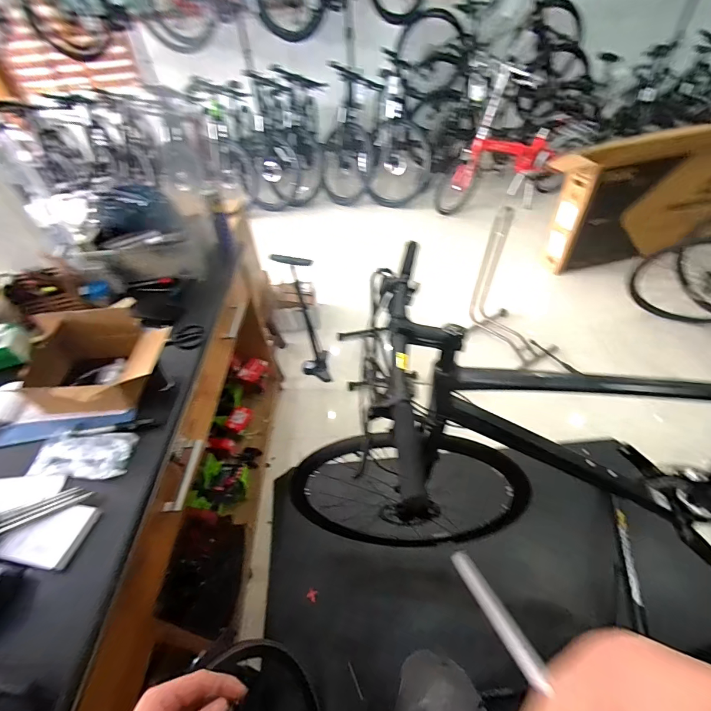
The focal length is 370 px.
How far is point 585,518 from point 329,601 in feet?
3.49

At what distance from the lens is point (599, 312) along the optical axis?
2341 millimetres

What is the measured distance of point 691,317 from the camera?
2.09 meters

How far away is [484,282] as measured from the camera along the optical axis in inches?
83.48

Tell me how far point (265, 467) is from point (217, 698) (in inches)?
54.09

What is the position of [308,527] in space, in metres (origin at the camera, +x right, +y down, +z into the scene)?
(-0.181, 0.655, 1.406)

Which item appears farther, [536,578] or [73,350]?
[536,578]

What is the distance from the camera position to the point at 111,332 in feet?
3.37

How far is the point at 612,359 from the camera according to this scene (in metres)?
2.23

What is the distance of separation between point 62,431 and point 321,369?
4.256 feet

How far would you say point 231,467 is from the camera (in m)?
1.60

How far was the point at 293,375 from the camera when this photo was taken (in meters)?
2.28

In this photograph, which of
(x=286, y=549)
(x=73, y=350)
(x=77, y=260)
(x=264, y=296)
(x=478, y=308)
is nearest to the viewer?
(x=73, y=350)

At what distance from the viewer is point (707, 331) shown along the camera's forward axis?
2147 mm

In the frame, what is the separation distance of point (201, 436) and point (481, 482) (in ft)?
3.82

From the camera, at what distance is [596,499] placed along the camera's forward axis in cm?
147.0

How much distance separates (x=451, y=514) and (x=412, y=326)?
123.9cm

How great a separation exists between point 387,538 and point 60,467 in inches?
37.09

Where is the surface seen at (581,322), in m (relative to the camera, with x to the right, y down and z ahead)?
(1.440, -0.212, 2.350)

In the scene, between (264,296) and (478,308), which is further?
(478,308)

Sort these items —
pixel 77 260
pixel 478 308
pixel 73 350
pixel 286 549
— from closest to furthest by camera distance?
pixel 73 350 < pixel 77 260 < pixel 286 549 < pixel 478 308

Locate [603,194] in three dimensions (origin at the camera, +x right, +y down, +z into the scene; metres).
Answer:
(1.533, -0.993, 2.281)
